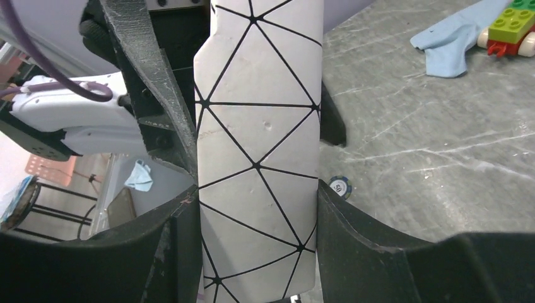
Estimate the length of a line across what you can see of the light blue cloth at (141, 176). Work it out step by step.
Real span ~ 6.5 cm
Edge pixels: (135, 189), (147, 166)
Span in the image = sqrt((147 - 135)**2 + (189 - 166)**2) = 26 px
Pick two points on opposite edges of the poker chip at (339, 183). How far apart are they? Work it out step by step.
Real span ~ 3.4 cm
Edge pixels: (333, 177), (350, 193)
Span in the image = sqrt((350 - 333)**2 + (193 - 177)**2) = 23 px
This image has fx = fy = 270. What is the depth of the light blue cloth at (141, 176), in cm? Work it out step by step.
Depth = focal length * real span / span in the image = 270 * 6.5 / 26 = 67.5 cm
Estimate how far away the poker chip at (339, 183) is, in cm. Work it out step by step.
Depth = focal length * real span / span in the image = 270 * 3.4 / 23 = 39.9 cm
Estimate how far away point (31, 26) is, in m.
0.46
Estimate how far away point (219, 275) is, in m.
0.12
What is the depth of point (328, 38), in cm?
56.8
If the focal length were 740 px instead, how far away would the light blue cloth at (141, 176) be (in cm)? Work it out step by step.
Depth = focal length * real span / span in the image = 740 * 6.5 / 26 = 185.0 cm
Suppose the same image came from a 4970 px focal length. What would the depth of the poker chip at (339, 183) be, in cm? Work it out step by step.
Depth = focal length * real span / span in the image = 4970 * 3.4 / 23 = 734.7 cm
